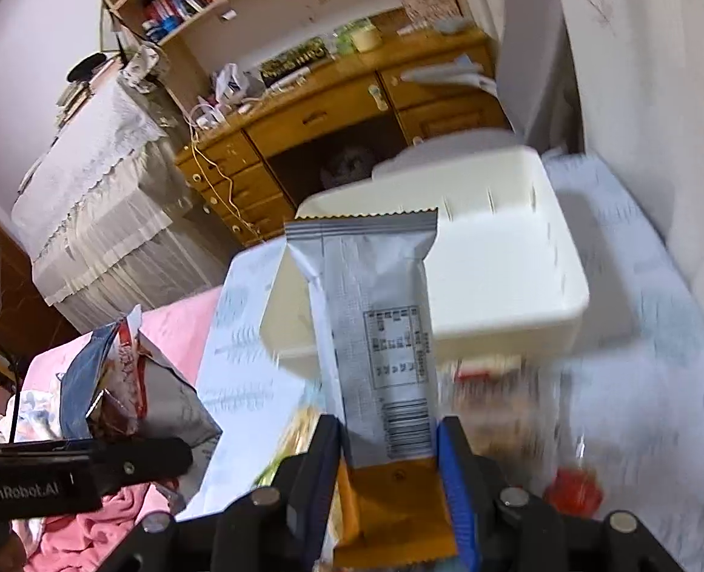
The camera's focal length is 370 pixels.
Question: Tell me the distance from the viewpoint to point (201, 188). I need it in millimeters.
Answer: 1360 mm

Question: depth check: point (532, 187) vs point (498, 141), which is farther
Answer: point (498, 141)

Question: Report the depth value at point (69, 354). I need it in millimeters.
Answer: 1162 mm

